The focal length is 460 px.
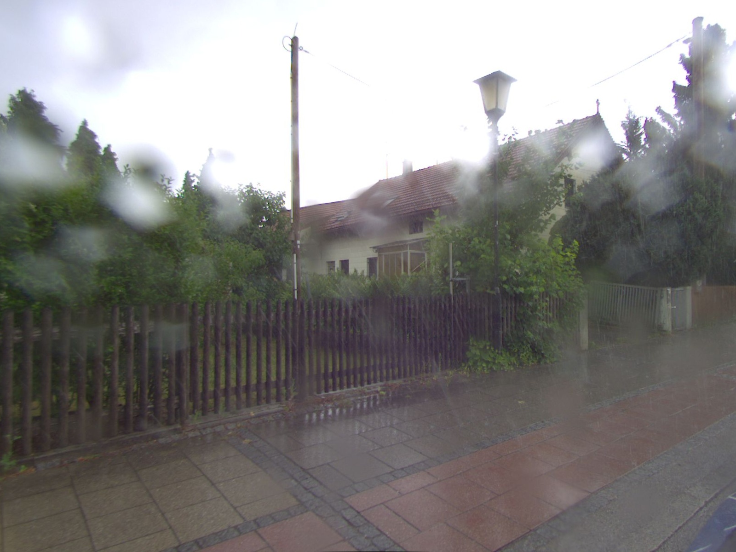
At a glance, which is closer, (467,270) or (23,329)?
(23,329)

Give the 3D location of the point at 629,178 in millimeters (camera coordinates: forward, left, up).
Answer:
(11386, -6621, 2370)

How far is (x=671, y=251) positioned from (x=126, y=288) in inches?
481

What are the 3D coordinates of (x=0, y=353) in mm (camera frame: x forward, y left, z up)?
(3260, 2576, -523)

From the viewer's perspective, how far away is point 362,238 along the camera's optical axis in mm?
22855

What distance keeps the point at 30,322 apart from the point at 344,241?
68.3 ft

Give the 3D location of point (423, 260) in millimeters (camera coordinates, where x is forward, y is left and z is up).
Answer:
(8047, -985, 261)

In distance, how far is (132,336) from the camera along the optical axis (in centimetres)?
400

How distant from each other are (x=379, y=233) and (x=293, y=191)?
13.3 meters

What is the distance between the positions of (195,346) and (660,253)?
35.9 feet

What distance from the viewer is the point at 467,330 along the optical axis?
21.1 ft

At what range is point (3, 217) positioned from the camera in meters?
3.41

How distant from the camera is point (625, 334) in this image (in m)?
9.96

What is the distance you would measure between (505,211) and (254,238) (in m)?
6.30

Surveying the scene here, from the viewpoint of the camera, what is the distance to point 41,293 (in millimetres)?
3446

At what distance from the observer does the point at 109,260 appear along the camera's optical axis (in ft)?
12.1

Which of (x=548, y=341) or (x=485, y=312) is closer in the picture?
(x=485, y=312)

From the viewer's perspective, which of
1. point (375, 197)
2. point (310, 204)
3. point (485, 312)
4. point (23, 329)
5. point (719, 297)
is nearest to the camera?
point (23, 329)

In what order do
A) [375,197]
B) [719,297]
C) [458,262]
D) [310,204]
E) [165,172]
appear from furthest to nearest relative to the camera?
[310,204] > [375,197] > [719,297] > [458,262] > [165,172]

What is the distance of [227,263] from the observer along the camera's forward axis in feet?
27.3

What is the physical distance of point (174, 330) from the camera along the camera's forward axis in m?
3.92

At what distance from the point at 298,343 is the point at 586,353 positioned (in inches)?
205
